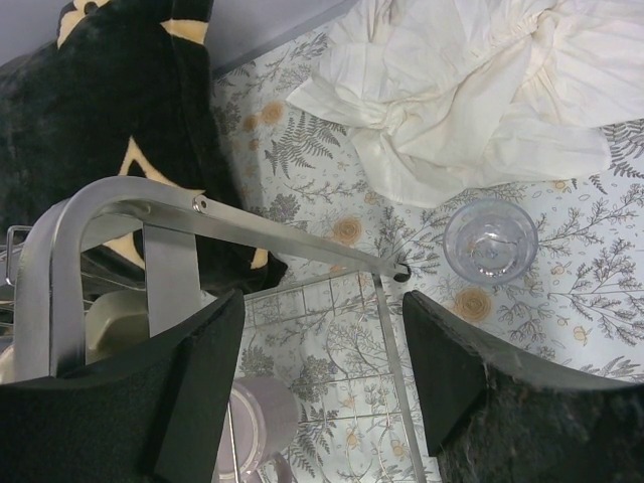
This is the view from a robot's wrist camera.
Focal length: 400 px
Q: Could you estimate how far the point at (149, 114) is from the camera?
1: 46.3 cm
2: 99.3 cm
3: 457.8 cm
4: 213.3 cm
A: 1
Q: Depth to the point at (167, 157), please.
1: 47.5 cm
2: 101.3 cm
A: 1
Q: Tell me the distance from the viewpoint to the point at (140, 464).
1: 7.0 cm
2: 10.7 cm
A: 1
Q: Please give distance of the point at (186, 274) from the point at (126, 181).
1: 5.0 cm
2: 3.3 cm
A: 1
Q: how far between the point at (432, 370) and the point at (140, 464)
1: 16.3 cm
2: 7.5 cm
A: 2
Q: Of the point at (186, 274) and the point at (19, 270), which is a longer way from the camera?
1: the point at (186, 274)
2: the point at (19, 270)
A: 1
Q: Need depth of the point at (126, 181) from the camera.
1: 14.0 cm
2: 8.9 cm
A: 1
